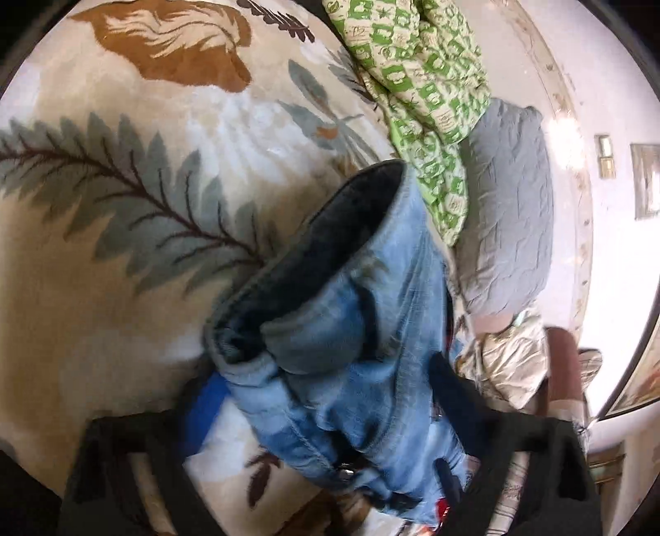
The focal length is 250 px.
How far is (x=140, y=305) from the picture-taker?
8.0 cm

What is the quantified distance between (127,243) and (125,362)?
0.155 ft

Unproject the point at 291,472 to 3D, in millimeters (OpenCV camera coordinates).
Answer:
(-23, 118, 126)

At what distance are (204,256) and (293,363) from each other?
0.06 meters

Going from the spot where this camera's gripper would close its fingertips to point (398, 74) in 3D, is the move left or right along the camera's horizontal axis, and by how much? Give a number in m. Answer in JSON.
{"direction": "right", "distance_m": 0.102}

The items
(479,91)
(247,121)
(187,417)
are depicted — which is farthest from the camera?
(479,91)

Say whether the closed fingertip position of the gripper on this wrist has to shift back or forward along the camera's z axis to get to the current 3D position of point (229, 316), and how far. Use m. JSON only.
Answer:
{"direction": "back", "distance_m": 0.025}

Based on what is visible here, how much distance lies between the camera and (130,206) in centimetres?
7.8

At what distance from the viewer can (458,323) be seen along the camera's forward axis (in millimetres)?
530

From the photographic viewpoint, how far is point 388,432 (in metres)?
0.10

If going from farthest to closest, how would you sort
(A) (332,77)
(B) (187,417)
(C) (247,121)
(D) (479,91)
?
(D) (479,91) → (A) (332,77) → (C) (247,121) → (B) (187,417)

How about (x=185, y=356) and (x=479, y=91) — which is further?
(x=479, y=91)

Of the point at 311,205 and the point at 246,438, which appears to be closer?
the point at 246,438

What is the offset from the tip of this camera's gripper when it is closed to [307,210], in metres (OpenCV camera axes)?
(-0.013, -0.083, 0.032)

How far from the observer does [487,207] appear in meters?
0.45

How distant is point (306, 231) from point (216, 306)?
65 millimetres

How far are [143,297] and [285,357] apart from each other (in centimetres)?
6.3

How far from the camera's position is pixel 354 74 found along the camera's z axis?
0.27 meters

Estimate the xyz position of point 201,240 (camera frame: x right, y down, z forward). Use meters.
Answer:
(-0.058, -0.020, 0.105)

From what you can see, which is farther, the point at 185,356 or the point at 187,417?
the point at 185,356

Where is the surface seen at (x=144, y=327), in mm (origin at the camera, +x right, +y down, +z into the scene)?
(-73, 18, 80)

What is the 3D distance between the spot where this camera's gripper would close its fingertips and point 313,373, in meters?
0.03

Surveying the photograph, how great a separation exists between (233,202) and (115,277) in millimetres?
69

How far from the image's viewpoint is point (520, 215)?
0.45m

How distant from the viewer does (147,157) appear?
0.269 ft

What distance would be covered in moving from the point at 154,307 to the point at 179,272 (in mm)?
19

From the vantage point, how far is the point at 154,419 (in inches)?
2.43
